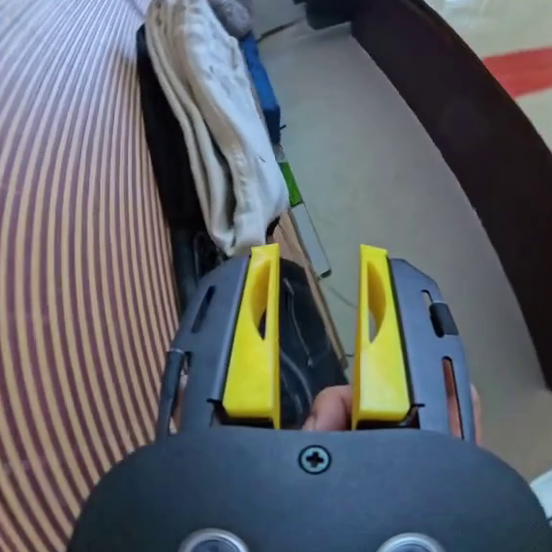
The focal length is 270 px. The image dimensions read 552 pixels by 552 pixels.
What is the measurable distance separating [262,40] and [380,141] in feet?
4.802

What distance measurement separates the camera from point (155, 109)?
46.9 cm

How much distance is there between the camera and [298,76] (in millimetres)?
1550

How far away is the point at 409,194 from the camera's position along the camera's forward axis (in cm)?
120.0

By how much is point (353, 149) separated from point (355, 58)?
2.491ft

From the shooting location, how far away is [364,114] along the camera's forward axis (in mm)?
1333

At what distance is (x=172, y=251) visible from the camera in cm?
43.7

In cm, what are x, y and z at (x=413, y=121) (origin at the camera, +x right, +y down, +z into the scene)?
(73.1, -84.4, 120.6)

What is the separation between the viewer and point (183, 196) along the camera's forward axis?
0.458 metres

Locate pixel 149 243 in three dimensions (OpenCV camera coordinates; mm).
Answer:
(-195, -46, 396)

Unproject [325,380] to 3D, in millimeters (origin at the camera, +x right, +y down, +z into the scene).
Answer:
(97, 214, 530)

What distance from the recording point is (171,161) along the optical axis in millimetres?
466

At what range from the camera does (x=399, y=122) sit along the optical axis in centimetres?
124.0

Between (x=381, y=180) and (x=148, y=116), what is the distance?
3.771 feet

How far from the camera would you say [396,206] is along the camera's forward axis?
122.7cm

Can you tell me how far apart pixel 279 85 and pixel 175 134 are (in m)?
1.532
